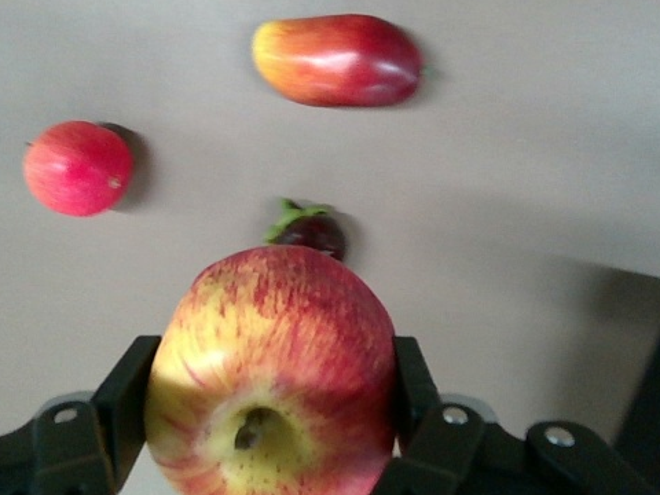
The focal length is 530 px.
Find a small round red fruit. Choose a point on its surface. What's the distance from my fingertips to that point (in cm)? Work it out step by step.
Where the fingertips would meet: pixel (274, 376), depth ≈ 16.4 cm
Small round red fruit: pixel (77, 168), depth ≈ 40.4 cm
Forward = object depth - fingertip depth = 40.4 - 16.4 = 24.0 cm
Right of the fingertips ≈ -16.5 cm
Down from the fingertips ≈ -6.7 cm
Total distance = √(forward² + right² + down²) = √(24.0² + (-16.5)² + (-6.7)²) = 29.9 cm
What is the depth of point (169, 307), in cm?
48.3
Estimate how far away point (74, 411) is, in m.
0.112
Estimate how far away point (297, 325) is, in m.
0.128
